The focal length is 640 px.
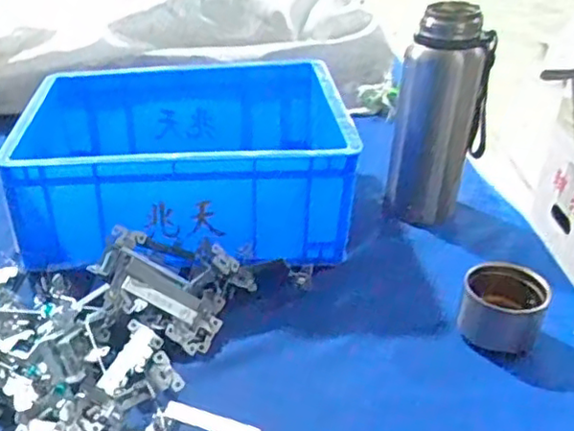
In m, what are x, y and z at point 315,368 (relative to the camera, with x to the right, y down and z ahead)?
(0.022, 0.129, 0.555)

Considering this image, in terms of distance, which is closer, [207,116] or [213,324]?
[213,324]

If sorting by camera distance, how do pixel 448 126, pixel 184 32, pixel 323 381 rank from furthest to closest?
pixel 184 32 > pixel 448 126 > pixel 323 381

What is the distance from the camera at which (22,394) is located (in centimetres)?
45.9

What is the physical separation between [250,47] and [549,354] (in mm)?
621

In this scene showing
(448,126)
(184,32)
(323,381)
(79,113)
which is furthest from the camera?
(184,32)

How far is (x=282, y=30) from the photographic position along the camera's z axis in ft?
3.245

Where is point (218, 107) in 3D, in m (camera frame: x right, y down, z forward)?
(-0.090, -0.140, 0.829)

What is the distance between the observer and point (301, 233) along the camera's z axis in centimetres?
63.4

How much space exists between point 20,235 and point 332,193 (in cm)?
30.5

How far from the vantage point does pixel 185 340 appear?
543 mm

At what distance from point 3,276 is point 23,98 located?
487mm

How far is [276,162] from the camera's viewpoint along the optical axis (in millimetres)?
588

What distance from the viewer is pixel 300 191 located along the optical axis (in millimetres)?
609

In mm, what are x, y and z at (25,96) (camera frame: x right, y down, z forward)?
(-415, -191, 968)

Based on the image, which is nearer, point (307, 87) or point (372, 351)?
point (372, 351)

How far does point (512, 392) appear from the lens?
547 mm

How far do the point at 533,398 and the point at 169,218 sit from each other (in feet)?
1.124

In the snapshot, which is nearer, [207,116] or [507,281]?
[507,281]

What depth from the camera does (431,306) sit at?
613 millimetres

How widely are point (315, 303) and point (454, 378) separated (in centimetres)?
13.1

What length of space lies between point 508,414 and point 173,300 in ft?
0.901

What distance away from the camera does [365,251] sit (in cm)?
69.1
